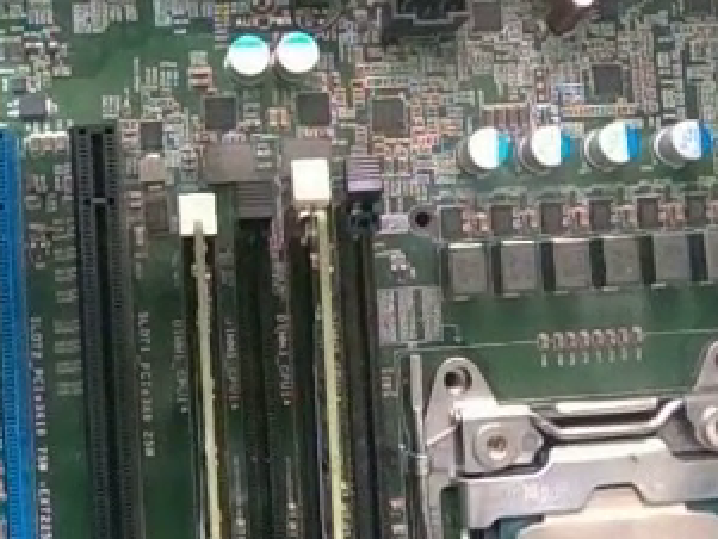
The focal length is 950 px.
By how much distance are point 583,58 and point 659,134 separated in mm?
22

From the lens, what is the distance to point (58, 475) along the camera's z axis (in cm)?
17.9

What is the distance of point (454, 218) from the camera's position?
19.2 cm

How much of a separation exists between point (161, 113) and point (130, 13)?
0.83 inches

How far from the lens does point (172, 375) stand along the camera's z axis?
0.182 meters

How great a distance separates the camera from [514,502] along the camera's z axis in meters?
0.186

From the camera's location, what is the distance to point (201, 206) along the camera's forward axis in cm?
16.6

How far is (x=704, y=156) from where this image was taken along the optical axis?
20.1 cm

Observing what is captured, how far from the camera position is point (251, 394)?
18.3cm

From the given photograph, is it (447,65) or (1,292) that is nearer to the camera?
(1,292)

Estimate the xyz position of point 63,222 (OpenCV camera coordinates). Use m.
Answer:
(-0.058, -0.009, 0.181)

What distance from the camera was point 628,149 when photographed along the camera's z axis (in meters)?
0.190

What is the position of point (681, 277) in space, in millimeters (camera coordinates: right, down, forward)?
(64, 2, 194)

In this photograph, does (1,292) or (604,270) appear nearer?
(1,292)

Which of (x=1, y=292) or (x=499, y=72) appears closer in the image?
(x=1, y=292)

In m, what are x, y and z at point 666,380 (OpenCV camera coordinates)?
(0.062, 0.022, 0.197)

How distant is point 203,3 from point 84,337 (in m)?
0.070

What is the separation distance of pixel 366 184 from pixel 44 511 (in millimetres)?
87

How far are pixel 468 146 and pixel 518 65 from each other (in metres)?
0.023

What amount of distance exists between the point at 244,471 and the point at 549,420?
0.060 m

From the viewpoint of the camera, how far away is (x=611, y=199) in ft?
0.645
